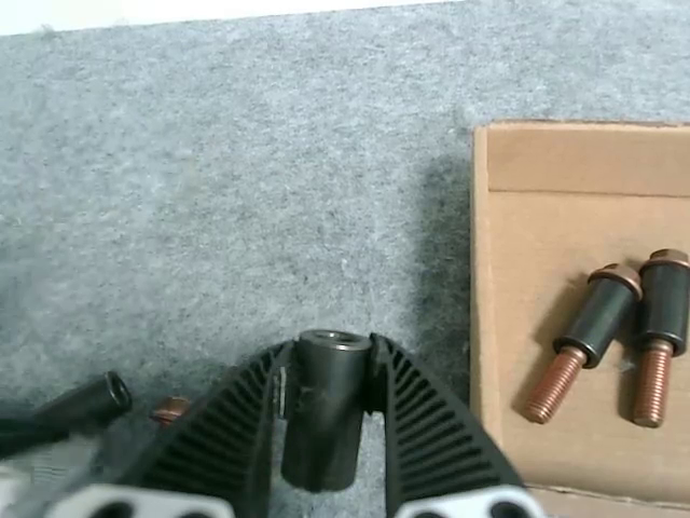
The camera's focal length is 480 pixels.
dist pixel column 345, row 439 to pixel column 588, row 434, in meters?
0.101 meters.

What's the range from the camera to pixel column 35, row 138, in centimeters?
30.2 centimeters.

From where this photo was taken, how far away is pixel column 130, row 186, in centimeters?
26.9 centimeters.

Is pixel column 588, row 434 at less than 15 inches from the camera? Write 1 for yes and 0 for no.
1

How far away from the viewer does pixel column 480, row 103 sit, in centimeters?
29.3 centimeters.

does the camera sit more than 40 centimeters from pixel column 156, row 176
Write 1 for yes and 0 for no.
0

